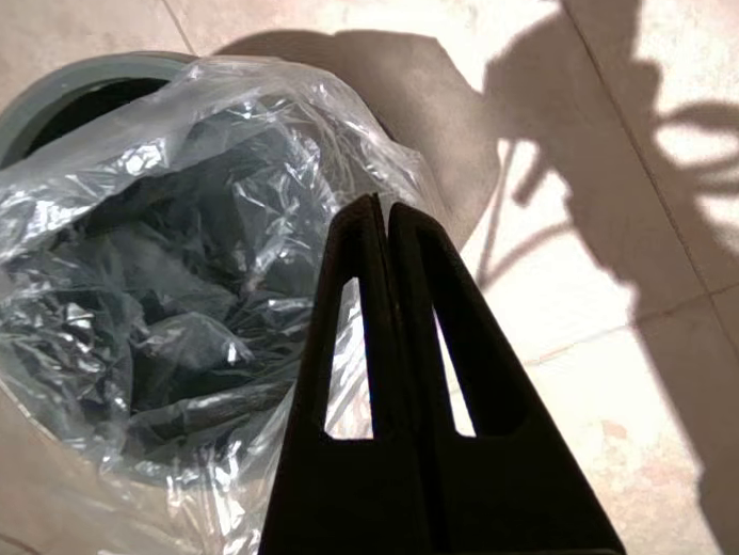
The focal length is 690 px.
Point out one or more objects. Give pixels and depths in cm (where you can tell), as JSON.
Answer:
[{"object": "new bag", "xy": [153, 290]}, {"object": "bin", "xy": [48, 106], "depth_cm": 35.4}]

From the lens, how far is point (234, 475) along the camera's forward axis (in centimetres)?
36.7

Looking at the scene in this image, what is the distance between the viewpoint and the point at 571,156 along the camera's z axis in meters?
0.55

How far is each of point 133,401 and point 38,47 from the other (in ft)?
1.38

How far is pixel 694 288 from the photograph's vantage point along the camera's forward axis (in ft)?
1.83

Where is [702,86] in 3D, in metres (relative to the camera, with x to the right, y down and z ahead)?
(0.242, -0.140, 0.509)

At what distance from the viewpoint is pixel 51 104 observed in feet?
1.16

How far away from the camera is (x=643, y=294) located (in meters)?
0.57

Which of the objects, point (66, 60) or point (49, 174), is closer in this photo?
point (49, 174)

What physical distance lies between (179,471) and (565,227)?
0.36m

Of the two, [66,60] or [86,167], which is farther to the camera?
[66,60]

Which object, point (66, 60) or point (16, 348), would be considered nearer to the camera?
point (16, 348)

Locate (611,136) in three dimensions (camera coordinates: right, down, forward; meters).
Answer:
(0.185, -0.110, 0.537)

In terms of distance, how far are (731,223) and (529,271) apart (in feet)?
0.51

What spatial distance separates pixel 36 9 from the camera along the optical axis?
64.3cm

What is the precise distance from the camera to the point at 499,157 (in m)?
0.56

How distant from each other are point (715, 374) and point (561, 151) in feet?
0.73

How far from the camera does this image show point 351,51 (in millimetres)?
571
